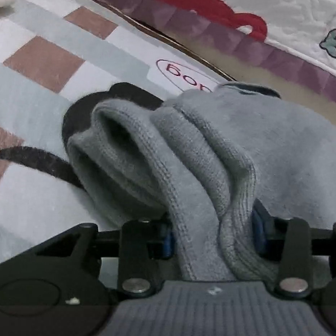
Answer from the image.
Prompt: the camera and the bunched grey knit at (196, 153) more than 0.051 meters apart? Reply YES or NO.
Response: YES

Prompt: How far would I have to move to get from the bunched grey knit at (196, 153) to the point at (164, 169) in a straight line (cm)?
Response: 1.9 centimeters

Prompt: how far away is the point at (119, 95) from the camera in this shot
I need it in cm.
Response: 27.5 centimeters

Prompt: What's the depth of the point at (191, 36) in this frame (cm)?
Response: 41.6 centimeters

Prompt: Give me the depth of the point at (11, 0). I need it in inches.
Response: 9.1 inches

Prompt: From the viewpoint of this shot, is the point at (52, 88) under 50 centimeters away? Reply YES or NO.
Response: YES

